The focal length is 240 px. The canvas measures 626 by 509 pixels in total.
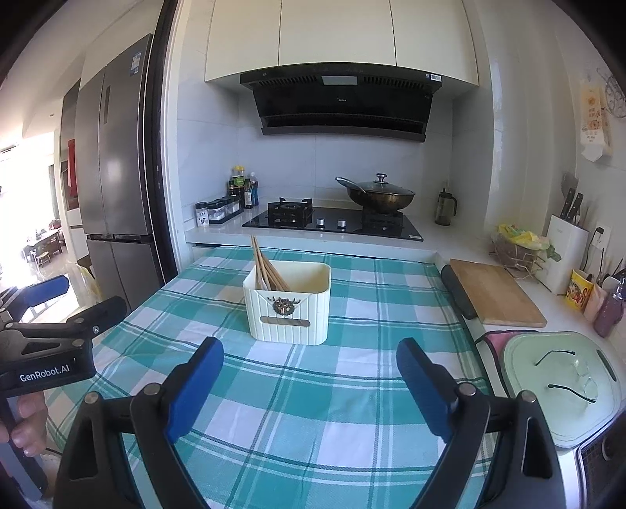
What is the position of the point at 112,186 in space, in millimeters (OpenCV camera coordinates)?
(-1019, -439, 882)

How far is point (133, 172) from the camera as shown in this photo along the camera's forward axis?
81.9 centimetres

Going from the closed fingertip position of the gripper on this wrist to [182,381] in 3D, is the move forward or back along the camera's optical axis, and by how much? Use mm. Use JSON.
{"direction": "back", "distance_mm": 49}

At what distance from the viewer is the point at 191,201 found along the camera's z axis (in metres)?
0.975

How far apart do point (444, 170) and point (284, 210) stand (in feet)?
3.054

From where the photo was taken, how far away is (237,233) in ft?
3.068

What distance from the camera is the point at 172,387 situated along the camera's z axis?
0.245 ft

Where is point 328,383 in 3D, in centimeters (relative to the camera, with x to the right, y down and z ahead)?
(3.4, 19.4, 38.6)

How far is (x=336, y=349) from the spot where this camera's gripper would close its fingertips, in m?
0.357

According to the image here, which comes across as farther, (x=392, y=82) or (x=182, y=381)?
(x=392, y=82)

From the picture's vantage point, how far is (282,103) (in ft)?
3.292

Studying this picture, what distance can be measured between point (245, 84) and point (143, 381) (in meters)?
1.179

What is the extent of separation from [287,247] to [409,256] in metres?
0.448

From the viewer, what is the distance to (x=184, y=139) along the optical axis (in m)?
0.827

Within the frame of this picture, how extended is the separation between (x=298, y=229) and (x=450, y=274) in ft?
1.952

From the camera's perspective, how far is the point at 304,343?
47.1 cm

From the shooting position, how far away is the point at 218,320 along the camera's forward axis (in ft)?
1.747

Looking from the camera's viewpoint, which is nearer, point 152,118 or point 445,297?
point 445,297

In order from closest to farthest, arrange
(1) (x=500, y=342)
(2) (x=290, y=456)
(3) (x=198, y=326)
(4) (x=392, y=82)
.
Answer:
(2) (x=290, y=456) < (1) (x=500, y=342) < (3) (x=198, y=326) < (4) (x=392, y=82)

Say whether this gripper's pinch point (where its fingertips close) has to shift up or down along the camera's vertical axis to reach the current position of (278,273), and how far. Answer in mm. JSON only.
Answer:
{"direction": "up", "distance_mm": 31}

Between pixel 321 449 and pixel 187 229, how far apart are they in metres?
1.010

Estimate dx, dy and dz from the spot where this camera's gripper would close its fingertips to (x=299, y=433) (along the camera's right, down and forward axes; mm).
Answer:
(-16, 203, 168)

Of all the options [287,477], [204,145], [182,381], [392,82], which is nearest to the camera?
[182,381]

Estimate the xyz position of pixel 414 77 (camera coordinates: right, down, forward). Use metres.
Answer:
(0.440, -0.807, 0.686)

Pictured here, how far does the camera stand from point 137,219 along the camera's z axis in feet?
3.032

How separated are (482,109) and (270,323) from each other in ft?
3.731

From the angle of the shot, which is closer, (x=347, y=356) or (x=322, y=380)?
(x=322, y=380)
